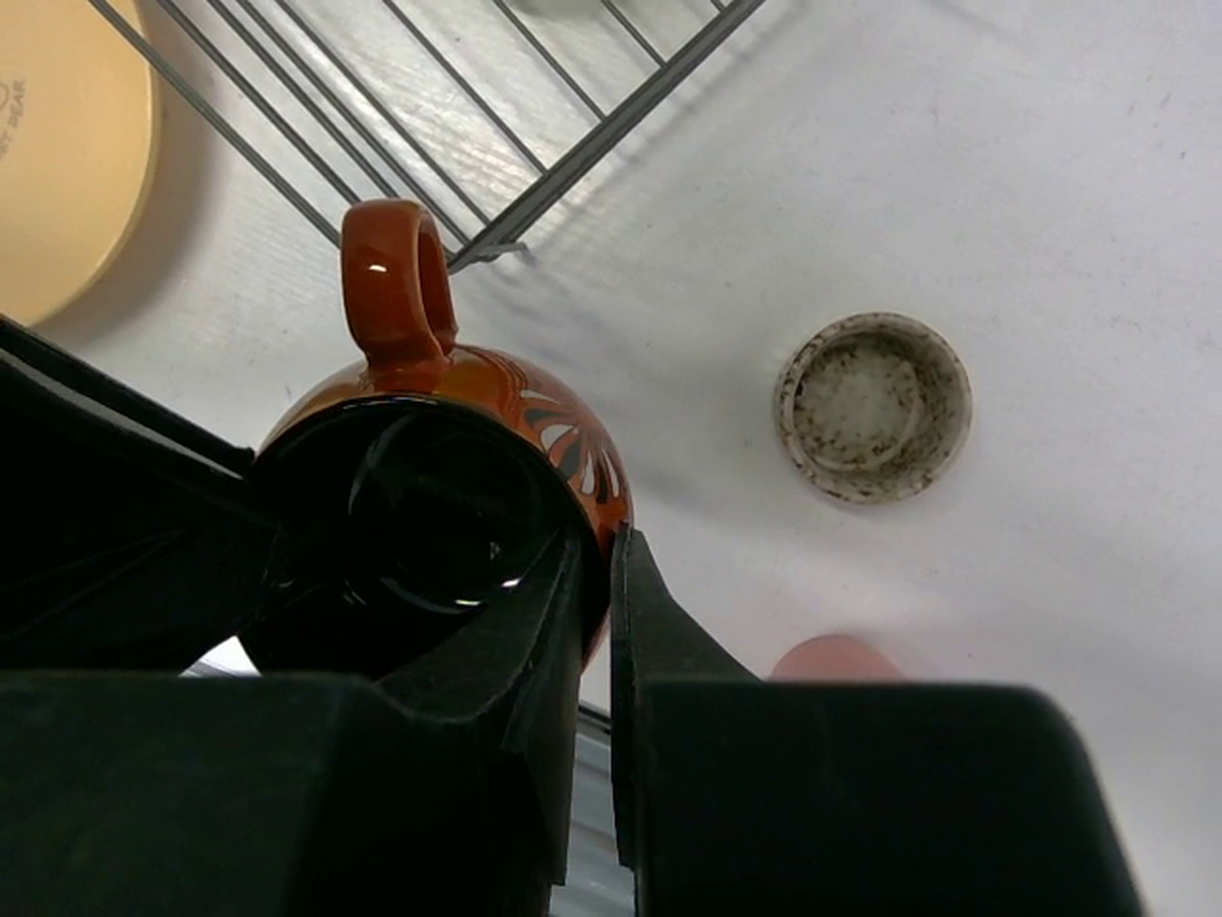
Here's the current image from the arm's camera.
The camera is 12.8 in above the table.
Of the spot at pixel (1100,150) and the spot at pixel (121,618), the spot at pixel (121,618) is higher.
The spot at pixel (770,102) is 0.0 in above the table.
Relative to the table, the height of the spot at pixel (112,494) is 8.8 in.
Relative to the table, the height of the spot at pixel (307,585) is 7.1 in.
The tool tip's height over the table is 7.0 in.
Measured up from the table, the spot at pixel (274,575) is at 7.6 in.
